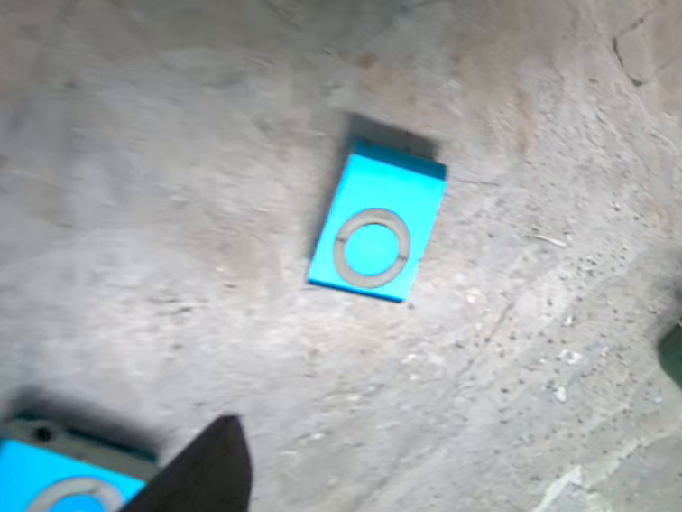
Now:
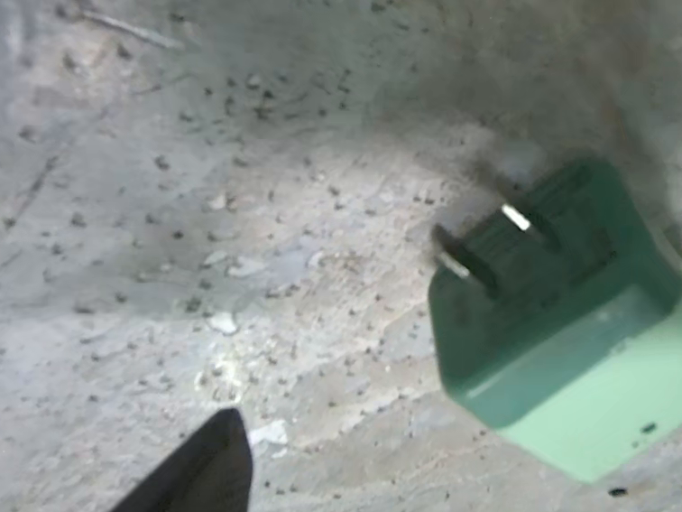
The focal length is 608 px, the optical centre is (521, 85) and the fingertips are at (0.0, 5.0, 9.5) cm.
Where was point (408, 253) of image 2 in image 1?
[645, 344]
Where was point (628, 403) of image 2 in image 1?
out of view
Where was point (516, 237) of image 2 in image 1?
out of view
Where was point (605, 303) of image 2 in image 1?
out of view
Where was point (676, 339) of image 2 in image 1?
out of view
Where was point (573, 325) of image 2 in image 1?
out of view
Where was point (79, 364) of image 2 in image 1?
[495, 426]
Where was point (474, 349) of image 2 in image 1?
out of view
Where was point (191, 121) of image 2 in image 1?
[564, 280]
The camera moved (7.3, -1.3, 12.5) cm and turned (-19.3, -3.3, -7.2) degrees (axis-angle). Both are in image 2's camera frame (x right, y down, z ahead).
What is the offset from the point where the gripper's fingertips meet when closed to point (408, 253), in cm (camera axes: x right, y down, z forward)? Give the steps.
Same point in image 1: (645, 344)
Lens distortion: small
Corrected for the turn = (645, 344) rotated by (19.3, 3.3, 7.2) degrees = (651, 141)
Parallax in x = 651 - 408 = 243 px
Pixels from centre = 651 - 521 = 130 px
Depth = (focal length * move right - pixels from centre * move ahead) / parallax = (608 * 7.3 - 130 * 12.5) / 243 = (4438.4 - 1625) / 243 = 2813.4 / 243 = 11.6 cm
Right of the camera ≈ -2.1 cm
Down from the camera ≈ 3.0 cm
Offset = (right, down, depth) - fingertips = (-2.1, 3.0, 11.6) - (0.0, 5.0, 9.5) = (-2.1, -2.0, 2.1) cm
Is that point where the fingertips would close? no
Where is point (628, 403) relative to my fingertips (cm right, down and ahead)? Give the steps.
Same point in image 1: out of view, so can't triangulate
Estimated depth ≈ 10.4 cm
Right of the camera ≈ 1.8 cm
Down from the camera ≈ 5.1 cm
Offset = (right, down, depth) - fingertips = (1.8, 5.1, 10.4) - (0.0, 5.0, 9.5) = (1.8, 0.1, 0.9) cm
Is that point where the fingertips would close? maybe
